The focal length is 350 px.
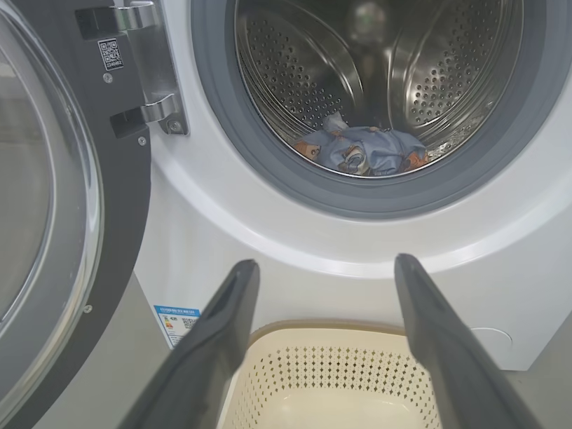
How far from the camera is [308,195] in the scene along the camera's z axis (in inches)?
14.53

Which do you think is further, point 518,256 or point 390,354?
point 390,354

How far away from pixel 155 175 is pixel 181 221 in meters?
0.059

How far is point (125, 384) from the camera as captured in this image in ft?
1.753

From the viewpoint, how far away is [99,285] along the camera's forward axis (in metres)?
0.299

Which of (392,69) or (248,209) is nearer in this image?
(248,209)

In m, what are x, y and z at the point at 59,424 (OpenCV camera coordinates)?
(-0.301, 0.281, 0.497)

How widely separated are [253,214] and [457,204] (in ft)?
0.725

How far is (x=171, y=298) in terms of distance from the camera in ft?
1.584

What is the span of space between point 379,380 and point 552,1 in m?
0.469

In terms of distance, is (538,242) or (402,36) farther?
(402,36)

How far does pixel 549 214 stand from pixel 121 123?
15.67 inches

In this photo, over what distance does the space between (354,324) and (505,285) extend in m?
0.192

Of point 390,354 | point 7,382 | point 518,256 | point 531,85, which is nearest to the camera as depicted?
point 7,382

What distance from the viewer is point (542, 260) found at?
33.9 cm

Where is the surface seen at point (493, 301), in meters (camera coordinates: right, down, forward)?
(0.251, 0.107, 0.386)

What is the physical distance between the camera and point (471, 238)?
0.357 meters

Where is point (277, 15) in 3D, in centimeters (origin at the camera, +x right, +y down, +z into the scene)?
(-1.3, -30.7, 52.4)

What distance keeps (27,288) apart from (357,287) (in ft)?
1.012

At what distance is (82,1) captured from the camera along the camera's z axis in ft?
0.745

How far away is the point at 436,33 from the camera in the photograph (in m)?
0.508

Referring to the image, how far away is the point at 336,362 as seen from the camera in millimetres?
471

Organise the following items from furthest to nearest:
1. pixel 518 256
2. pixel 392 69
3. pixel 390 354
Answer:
pixel 392 69 > pixel 390 354 > pixel 518 256
